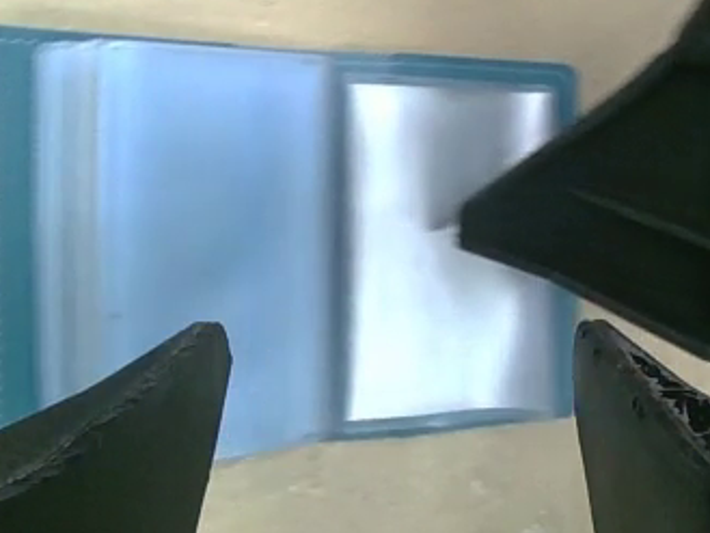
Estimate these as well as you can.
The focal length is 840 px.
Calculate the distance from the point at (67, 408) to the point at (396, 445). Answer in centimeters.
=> 15
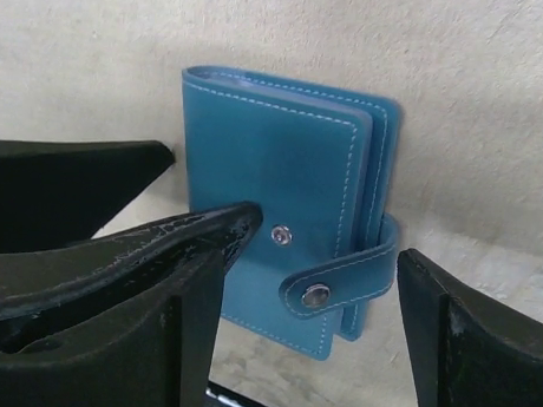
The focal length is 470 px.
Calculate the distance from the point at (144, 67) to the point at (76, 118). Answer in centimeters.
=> 6
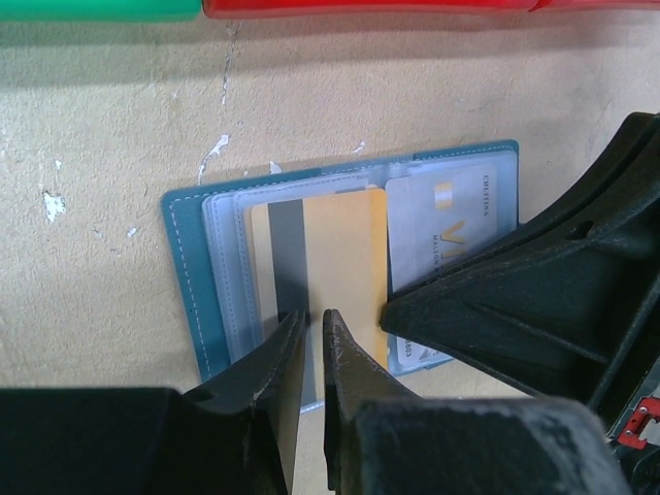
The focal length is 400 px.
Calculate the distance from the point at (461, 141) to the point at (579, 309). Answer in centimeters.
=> 9
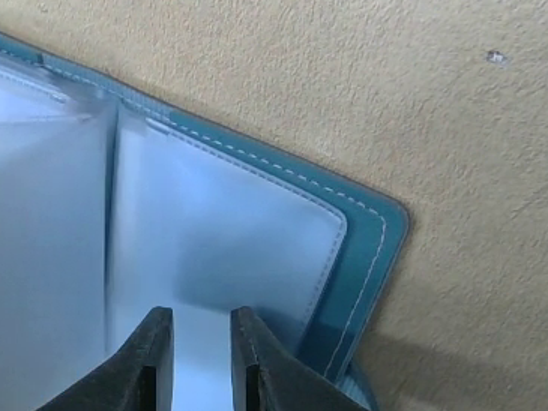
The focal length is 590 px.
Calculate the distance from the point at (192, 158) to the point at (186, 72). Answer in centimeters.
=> 2
